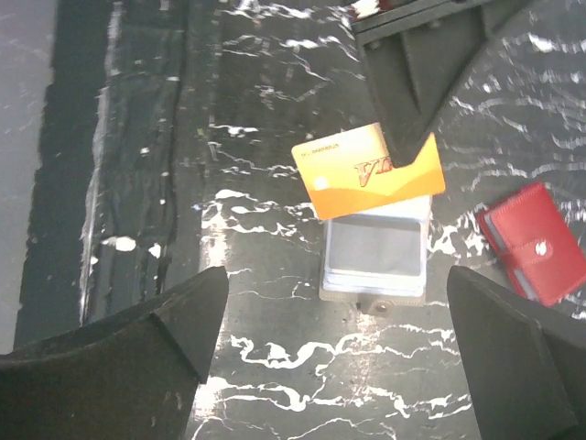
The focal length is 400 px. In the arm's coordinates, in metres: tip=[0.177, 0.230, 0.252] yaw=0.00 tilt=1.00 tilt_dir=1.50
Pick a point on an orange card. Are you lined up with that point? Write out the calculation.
Orange card: pixel (353, 182)
Where the gripper would land if lowered straight down: (304, 271)
Gap right in the image ≈ 0.027 m
Gap up in the image ≈ 0.056 m
Image right, in the arm's axes = (cos(yaw), sin(yaw)) = (cos(0.00), sin(0.00)) = (1.000, 0.000)
Image up, in the arm's axes = (-sin(yaw), cos(yaw)) = (0.000, 1.000)
Move = gap right × image right + gap up × image up = 0.027 × (1.000, 0.000) + 0.056 × (0.000, 1.000) = (0.027, 0.056) m
Target = tip + move = (0.177, 0.230) + (0.027, 0.056) = (0.204, 0.286) m
Length of the move = √(0.027² + 0.056²) = 0.062 m
Lined up (within 0.02 m)? 0.062 ≥ 0.02, so no
